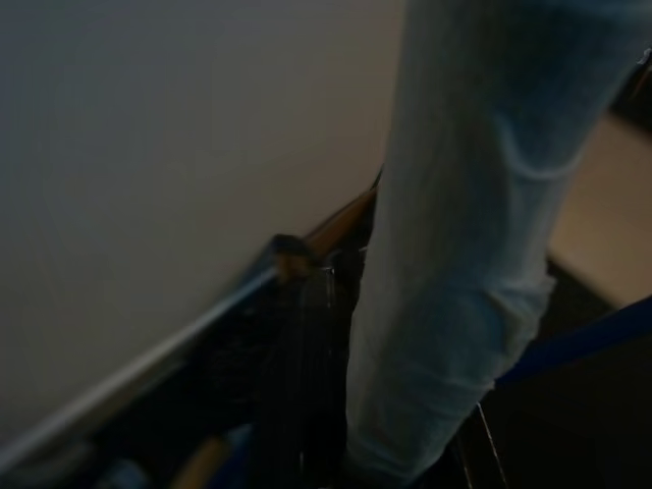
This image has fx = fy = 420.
Comparing how far point (x=575, y=35) and point (x=17, y=470) are from the camera, the farther is point (x=17, y=470).
The vector from point (x=17, y=470) to point (x=202, y=325) has a length of 285 mm.
Looking at point (x=467, y=326) and point (x=219, y=311), the camera sits closer to point (x=467, y=326).
Depth-wise, point (x=202, y=325) exceeds point (x=186, y=65) by 364 mm.
Judging by eye, point (x=239, y=309) is 698 mm from the camera.
